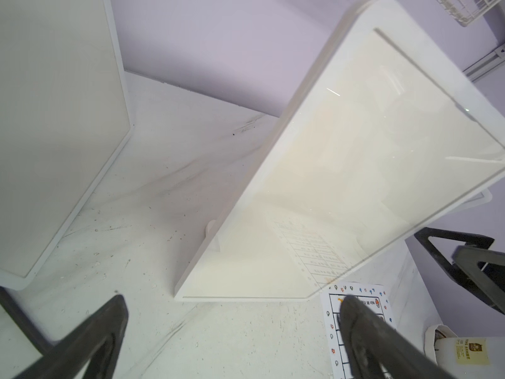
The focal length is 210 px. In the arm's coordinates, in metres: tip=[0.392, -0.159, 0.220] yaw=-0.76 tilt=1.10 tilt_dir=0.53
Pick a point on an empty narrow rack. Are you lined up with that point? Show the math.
Empty narrow rack: at (365, 158)
Where the gripper would land if lowered straight down: (153, 321)
Offset right in the picture ~ 0.089 m
Offset up in the picture ~ 0.090 m
Picture right, in the arm's axes = (cos(yaw), sin(yaw)) = (cos(-0.76), sin(-0.76)) = (0.725, -0.689)
Picture up, in the arm's axes = (-sin(yaw), cos(yaw)) = (0.689, 0.725)
Move = offset right * picture right + offset up * picture up = 0.089 * (0.725, -0.689) + 0.090 * (0.689, 0.725) = (0.127, 0.004) m
New position = tip + move = (0.392, -0.159) + (0.127, 0.004) = (0.519, -0.155) m
Length of the move = sqrt(0.127**2 + 0.004**2) = 0.127 m
Lined up (within 0.02 m)? 0.127 >= 0.02, so no
